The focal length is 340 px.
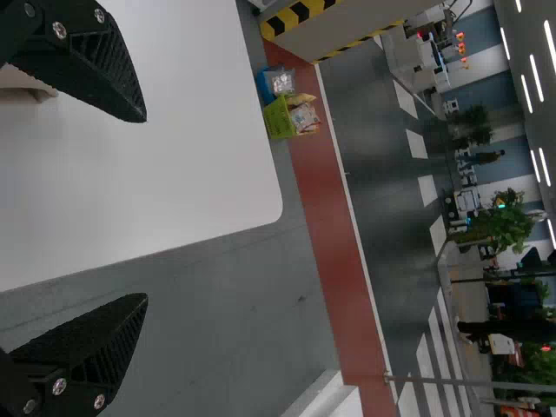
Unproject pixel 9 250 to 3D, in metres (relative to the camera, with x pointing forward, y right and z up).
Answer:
(0.236, -0.189, -0.031)

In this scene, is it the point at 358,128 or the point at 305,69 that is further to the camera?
the point at 358,128

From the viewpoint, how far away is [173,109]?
39.2cm

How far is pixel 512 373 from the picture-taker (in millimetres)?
8476

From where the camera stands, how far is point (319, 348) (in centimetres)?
220.7

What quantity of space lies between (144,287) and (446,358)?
5.457 meters

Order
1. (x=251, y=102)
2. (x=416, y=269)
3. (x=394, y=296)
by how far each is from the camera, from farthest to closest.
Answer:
1. (x=416, y=269)
2. (x=394, y=296)
3. (x=251, y=102)

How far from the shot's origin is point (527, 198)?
1186.8 cm

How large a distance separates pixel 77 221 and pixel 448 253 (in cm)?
767.8

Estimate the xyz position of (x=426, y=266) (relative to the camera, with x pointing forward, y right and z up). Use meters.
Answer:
(5.339, 2.257, -0.939)

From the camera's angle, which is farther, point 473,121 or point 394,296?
point 473,121

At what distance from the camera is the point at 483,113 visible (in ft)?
35.853

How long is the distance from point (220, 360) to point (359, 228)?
2.103m

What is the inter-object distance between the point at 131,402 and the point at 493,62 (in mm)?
11996

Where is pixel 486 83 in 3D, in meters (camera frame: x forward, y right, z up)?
(10.537, 6.343, 3.825)

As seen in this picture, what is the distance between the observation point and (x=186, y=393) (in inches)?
51.34

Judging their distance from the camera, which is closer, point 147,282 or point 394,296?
point 147,282

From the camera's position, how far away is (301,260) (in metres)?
2.230

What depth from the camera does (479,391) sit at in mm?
6484

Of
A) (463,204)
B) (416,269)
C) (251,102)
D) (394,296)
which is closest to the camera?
(251,102)

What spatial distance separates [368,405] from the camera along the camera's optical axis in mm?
2680

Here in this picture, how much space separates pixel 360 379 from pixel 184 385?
1787mm

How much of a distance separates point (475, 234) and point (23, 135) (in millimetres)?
8989
